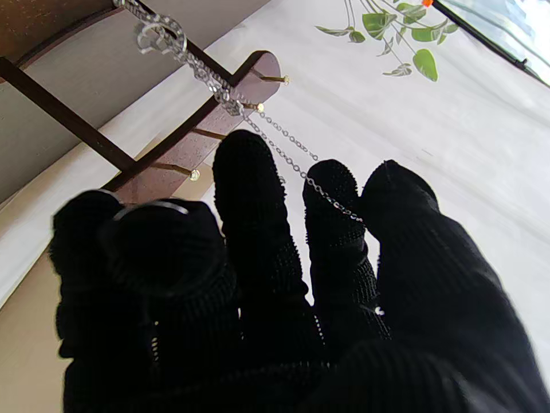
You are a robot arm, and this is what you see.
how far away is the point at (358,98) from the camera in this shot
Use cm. 67.2
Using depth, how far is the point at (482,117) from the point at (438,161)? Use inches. 8.8
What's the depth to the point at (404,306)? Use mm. 69
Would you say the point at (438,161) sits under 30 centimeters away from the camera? Nope.
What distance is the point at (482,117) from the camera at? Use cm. 76.0
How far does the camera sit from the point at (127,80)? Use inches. 17.8
